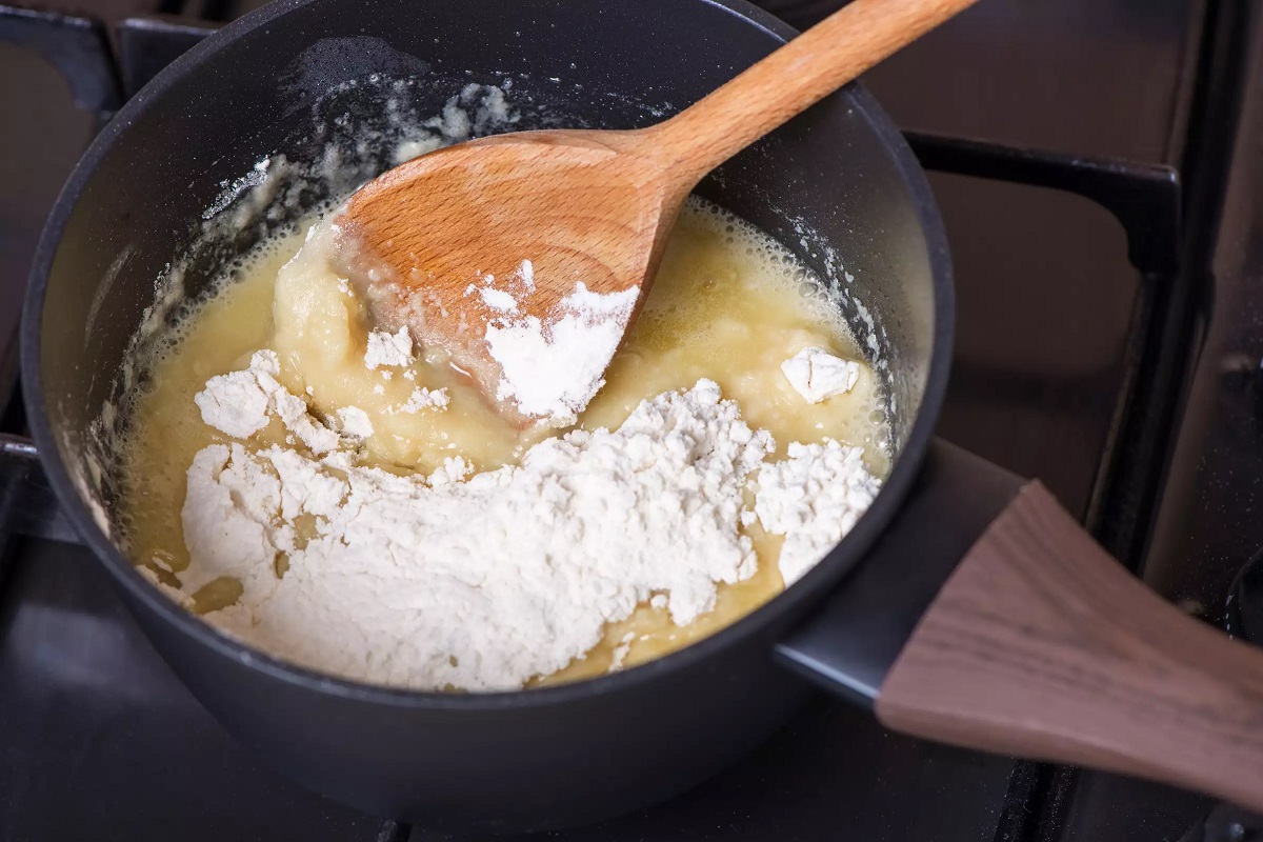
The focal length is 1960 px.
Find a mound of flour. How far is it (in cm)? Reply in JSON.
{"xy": [495, 540], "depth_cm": 35.1}
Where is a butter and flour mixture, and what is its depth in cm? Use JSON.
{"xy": [476, 504], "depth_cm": 36.2}
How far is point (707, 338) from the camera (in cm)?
40.1
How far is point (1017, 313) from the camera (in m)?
0.414
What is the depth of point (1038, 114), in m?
0.442
